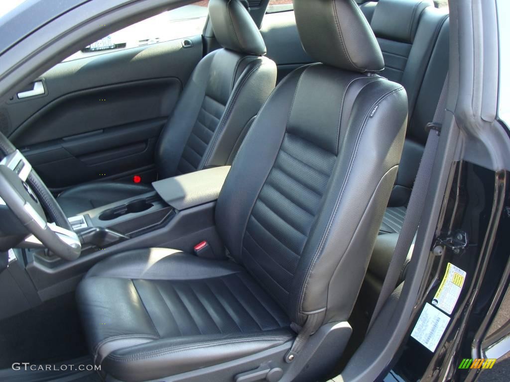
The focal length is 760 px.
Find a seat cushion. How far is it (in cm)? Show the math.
Location: (97, 195)
Opposite edges: (59, 203), (150, 186)
Apparent size = √((150 - 59)² + (203 - 186)²) = 93 px
Real size ≈ 33.2 cm
Depth = focal length · real size / apparent size = 760 · 33.2 / 93 = 271.3 cm
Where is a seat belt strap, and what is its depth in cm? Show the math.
Location: (413, 206)
Opposite edges: (366, 331), (446, 76)
Apparent size = √((446 - 366)² + (331 - 76)²) = 267 px
Real size ≈ 63.0 cm
Depth = focal length · real size / apparent size = 760 · 63.0 / 267 = 179.3 cm
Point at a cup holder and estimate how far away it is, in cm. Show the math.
Location: (126, 209)
Opposite edges: (99, 217), (152, 203)
Apparent size = √((152 - 99)² + (217 - 203)²) = 55 px
Real size ≈ 17.0 cm
Depth = focal length · real size / apparent size = 760 · 17.0 / 55 = 234.9 cm
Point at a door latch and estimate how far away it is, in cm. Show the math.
Location: (451, 241)
Opposite edges: (434, 247), (467, 237)
Apparent size = √((467 - 434)² + (247 - 237)²) = 34 px
Real size ≈ 7.7 cm
Depth = focal length · real size / apparent size = 760 · 7.7 / 34 = 172.1 cm
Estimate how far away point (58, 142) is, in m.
2.874
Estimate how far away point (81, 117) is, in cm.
290.2
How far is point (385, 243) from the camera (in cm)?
206.2
